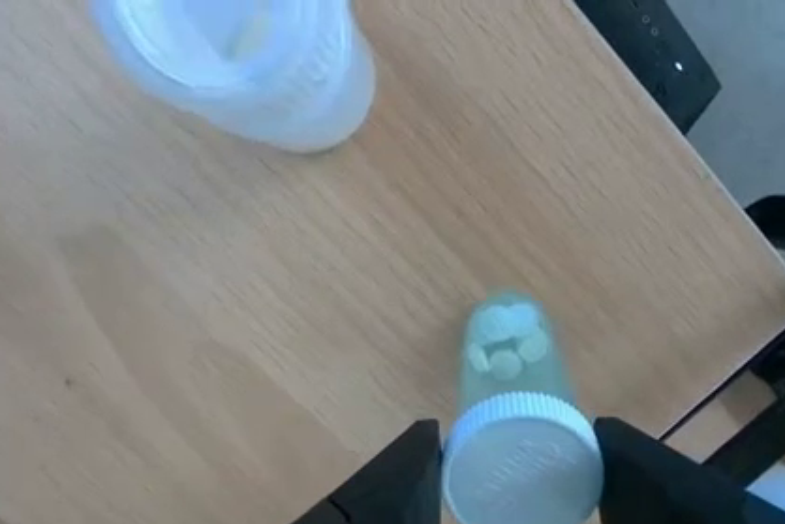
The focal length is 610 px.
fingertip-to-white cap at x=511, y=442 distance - 1.6 centimeters
